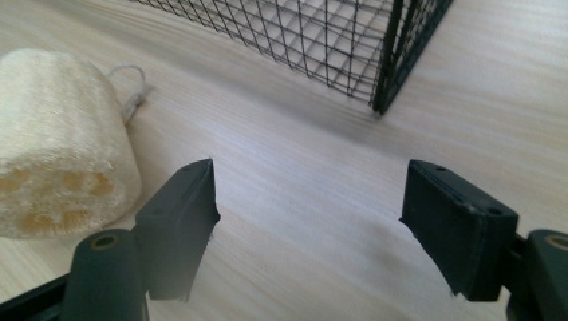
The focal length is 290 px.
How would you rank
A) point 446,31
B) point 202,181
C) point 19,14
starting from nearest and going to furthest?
point 202,181 → point 446,31 → point 19,14

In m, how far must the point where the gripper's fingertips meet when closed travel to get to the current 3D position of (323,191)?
0.04

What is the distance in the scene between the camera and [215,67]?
0.635ft

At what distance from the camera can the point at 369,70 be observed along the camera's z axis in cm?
17.3

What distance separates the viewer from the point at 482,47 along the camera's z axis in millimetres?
167

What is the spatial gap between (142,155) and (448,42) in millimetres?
194

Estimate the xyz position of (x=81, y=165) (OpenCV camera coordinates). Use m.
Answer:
(-0.080, 0.002, 0.115)

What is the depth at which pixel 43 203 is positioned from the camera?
0.411 feet

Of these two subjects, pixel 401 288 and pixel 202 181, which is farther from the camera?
pixel 401 288

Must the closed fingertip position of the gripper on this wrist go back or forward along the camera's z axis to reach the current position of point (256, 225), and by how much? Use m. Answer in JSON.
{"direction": "forward", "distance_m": 0.032}

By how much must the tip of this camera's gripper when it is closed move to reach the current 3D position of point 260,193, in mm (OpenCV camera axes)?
(-21, 11, 39)

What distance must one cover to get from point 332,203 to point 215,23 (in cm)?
15.8

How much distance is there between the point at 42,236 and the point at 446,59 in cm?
23.2

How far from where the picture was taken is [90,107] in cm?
13.2

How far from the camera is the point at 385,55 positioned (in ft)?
0.39

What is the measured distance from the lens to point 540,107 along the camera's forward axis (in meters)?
0.15

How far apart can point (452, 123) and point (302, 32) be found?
0.355 feet

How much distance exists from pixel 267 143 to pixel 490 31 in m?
0.15

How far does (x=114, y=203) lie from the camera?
0.14 m

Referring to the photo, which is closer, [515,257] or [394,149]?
[515,257]

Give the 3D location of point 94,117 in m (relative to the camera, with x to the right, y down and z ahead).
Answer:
(-0.085, -0.019, 0.130)

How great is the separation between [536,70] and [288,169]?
0.473ft

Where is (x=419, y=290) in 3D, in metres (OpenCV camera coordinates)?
(0.057, 0.055, 0.122)

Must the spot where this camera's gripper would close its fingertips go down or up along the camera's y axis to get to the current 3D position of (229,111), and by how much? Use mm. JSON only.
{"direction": "up", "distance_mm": 36}

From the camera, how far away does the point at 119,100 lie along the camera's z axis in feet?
0.64

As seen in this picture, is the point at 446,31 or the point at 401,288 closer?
the point at 401,288

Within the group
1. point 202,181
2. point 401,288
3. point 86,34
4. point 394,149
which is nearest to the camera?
point 202,181
